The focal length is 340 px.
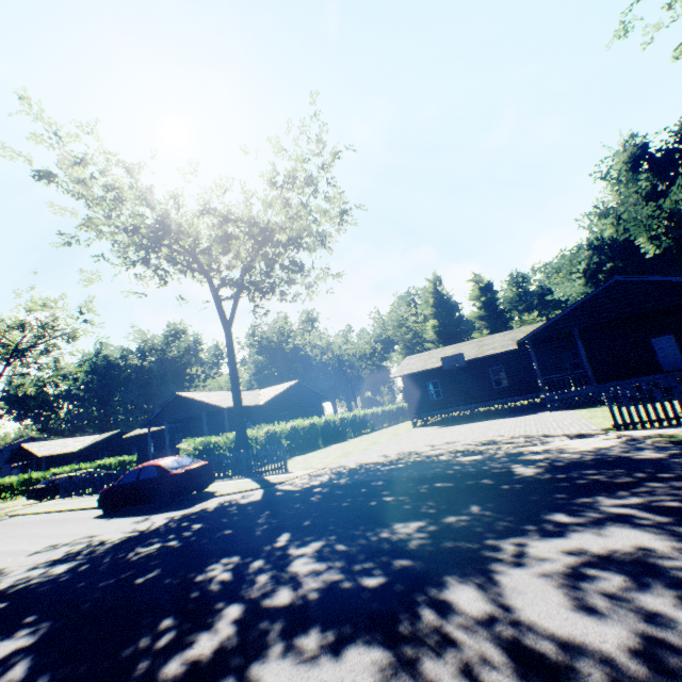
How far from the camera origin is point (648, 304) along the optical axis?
18594 mm

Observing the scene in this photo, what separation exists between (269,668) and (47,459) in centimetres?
7340

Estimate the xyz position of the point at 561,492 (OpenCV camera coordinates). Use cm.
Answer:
(373, 257, 578)

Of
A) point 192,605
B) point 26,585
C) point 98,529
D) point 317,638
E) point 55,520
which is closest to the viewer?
point 317,638

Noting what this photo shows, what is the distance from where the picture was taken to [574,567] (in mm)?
3498

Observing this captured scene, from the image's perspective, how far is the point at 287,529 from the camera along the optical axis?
6719 mm

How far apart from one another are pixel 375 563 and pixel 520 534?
1.95 meters

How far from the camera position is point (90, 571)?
6418mm

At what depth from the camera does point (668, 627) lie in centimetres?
250

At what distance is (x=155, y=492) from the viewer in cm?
1243

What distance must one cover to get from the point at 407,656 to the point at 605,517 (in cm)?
349

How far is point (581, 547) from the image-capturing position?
12.7 feet

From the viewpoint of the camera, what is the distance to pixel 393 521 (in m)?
5.97

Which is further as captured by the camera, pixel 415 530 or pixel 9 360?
pixel 9 360

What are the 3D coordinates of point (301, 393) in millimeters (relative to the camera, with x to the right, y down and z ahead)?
(-4398, 5806, 37531)

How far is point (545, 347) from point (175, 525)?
25484 millimetres

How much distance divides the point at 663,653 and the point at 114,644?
16.4 feet

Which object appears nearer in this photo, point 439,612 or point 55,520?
point 439,612

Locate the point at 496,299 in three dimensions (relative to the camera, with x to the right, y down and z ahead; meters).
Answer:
(28.29, -7.49, 62.22)

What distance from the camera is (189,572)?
5402mm

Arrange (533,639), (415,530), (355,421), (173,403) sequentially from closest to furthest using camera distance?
(533,639) < (415,530) < (173,403) < (355,421)

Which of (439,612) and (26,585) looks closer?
(439,612)

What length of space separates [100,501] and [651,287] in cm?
2850
